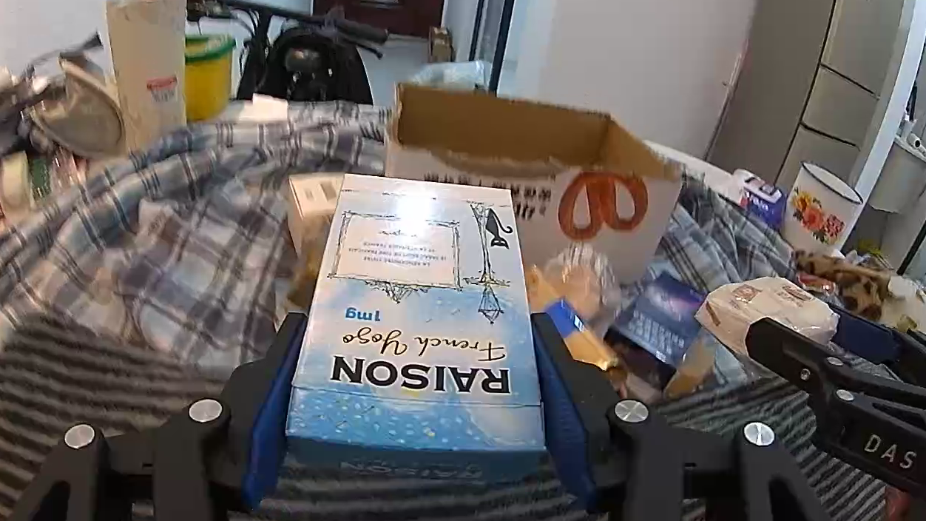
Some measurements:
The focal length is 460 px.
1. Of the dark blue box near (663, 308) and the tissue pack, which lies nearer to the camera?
the tissue pack
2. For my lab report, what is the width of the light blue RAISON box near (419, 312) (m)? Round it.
0.05 metres
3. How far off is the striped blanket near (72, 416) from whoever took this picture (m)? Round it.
0.13 metres
